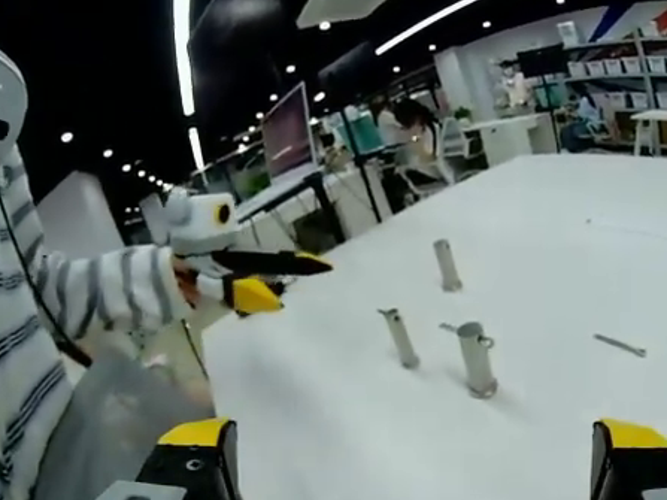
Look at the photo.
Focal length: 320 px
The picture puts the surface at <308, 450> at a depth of 0.8 ft.
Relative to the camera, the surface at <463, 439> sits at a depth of 0.6 ft.
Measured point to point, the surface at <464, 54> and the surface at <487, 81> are 2.4 ft apart.
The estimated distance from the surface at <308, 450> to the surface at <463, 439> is 0.4 ft.
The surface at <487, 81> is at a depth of 15.0 ft.
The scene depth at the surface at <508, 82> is 12.2 ft.
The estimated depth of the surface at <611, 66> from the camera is 8.8 ft.
